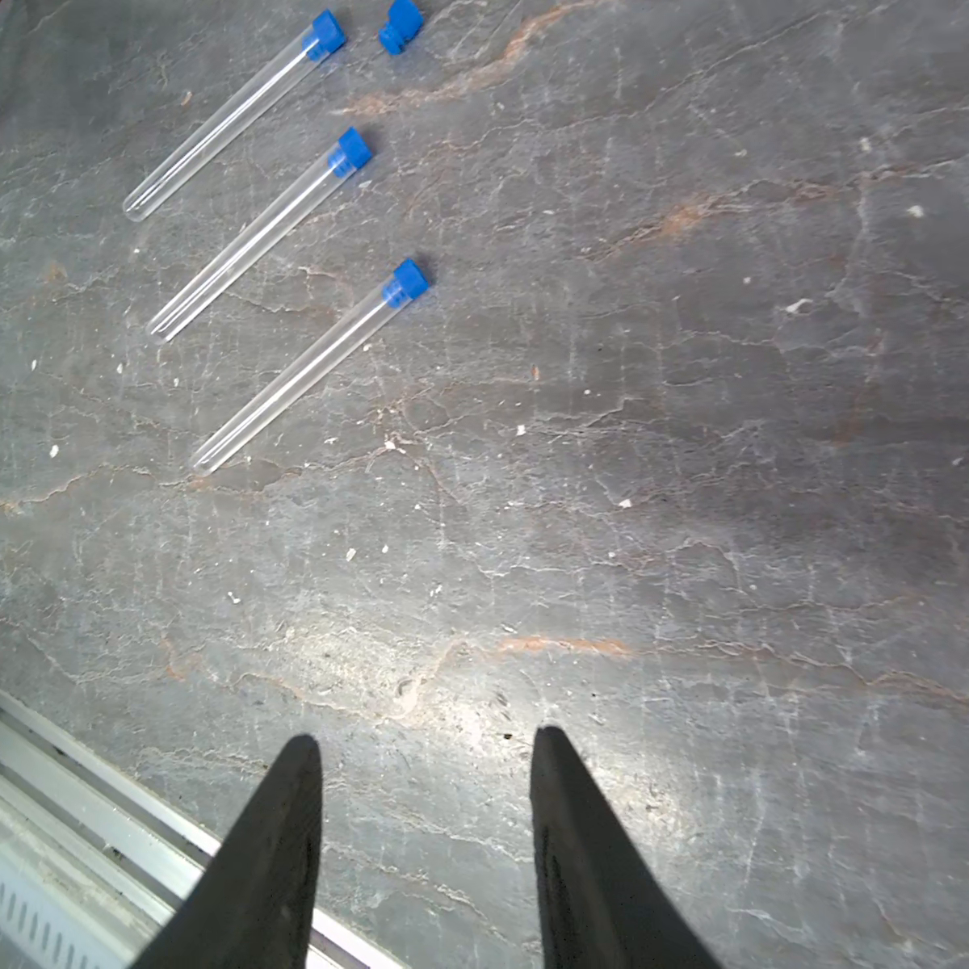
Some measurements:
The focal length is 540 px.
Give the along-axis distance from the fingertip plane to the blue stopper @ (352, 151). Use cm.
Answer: 24.9 cm
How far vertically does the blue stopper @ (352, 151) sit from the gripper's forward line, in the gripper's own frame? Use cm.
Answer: 9.9 cm up
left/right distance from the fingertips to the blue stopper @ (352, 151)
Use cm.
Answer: 3.6 cm to the left
